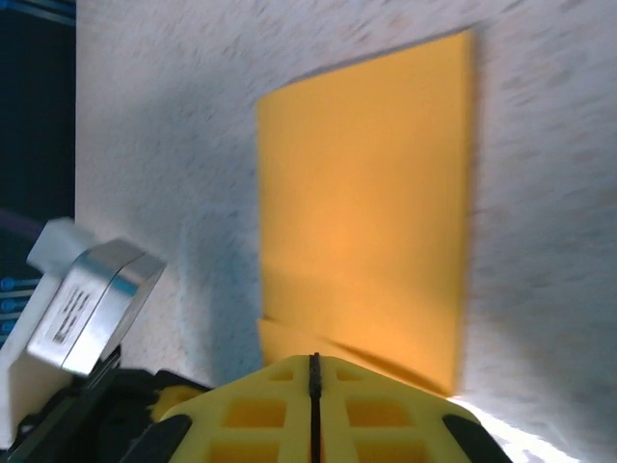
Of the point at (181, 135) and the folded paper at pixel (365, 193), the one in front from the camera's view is the folded paper at pixel (365, 193).
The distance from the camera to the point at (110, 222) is 42.5 cm.
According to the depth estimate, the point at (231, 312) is 21.1 cm from the camera.
